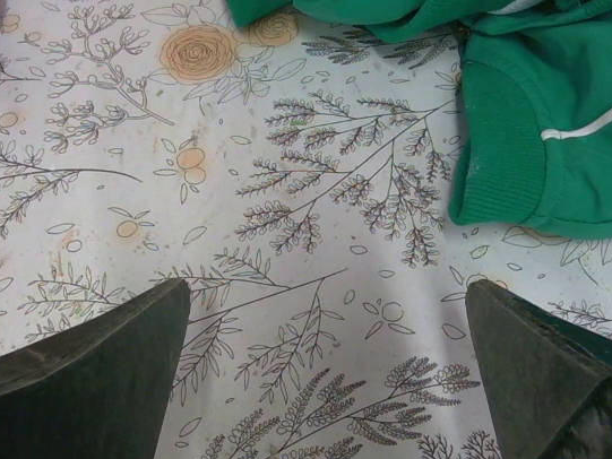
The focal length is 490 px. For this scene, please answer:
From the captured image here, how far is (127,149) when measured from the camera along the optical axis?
230mm

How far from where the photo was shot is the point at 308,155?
0.22 m

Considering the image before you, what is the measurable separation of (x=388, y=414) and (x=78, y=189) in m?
0.16

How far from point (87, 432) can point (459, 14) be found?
0.687ft

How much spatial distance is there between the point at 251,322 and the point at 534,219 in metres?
0.11

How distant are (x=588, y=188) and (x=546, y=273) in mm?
40

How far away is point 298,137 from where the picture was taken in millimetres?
228

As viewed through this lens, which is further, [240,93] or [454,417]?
[240,93]

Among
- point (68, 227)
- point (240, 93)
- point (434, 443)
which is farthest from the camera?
point (240, 93)

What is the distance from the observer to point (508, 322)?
0.374 ft

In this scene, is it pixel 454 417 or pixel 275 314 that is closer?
pixel 454 417

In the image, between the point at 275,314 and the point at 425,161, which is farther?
the point at 425,161

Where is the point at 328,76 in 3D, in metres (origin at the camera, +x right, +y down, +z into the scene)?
(0.012, -0.077, 0.244)

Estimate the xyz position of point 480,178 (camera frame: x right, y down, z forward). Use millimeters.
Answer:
(64, -19, 177)

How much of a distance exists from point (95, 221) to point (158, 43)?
0.10 meters

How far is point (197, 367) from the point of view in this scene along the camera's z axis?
184 millimetres

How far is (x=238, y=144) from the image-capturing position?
228 millimetres

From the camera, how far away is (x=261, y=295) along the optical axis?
0.20 meters

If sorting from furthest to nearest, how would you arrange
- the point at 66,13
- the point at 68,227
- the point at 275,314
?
the point at 66,13
the point at 68,227
the point at 275,314

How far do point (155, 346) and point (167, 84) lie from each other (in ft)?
0.53

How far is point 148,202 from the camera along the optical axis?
216 mm

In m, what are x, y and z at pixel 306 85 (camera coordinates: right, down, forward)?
(0.000, -0.071, 0.242)

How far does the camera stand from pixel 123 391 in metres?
0.11
